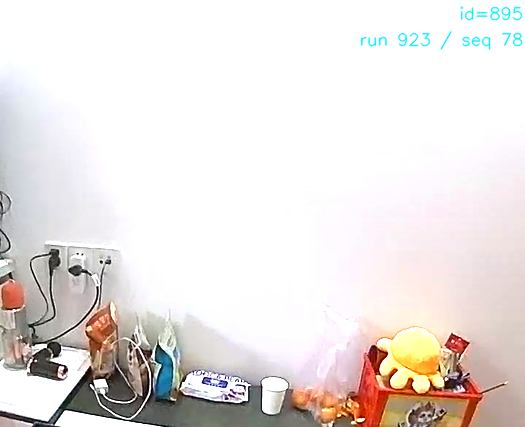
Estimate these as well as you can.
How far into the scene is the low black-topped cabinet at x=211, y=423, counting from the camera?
1.08 m
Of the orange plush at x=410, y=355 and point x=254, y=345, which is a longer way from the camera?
point x=254, y=345
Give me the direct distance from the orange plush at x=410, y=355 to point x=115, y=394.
0.83 m
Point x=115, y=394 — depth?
1.15 m
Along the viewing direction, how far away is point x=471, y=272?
1.27 m
